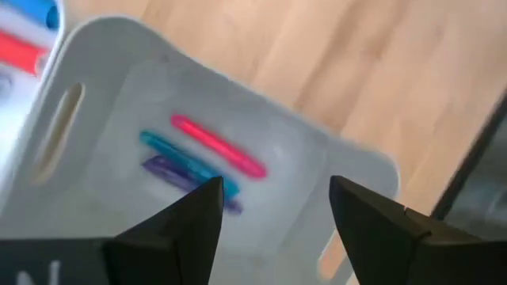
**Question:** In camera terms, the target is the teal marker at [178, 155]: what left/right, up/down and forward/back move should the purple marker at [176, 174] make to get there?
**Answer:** Right: 0.3 centimetres, up: 1.5 centimetres, back: 0.3 centimetres

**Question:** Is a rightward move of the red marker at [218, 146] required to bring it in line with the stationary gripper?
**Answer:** Yep

